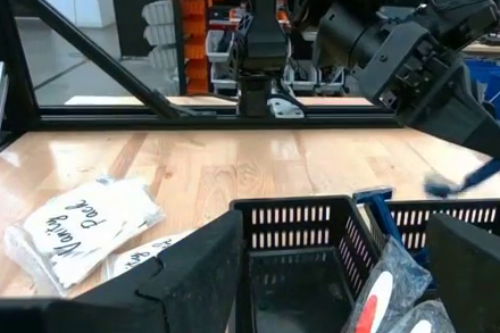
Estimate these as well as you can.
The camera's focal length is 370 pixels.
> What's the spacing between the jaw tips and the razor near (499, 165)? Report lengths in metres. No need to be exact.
I'd put it at 0.21 metres.
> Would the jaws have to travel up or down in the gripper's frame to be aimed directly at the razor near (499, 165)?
The gripper should go down.
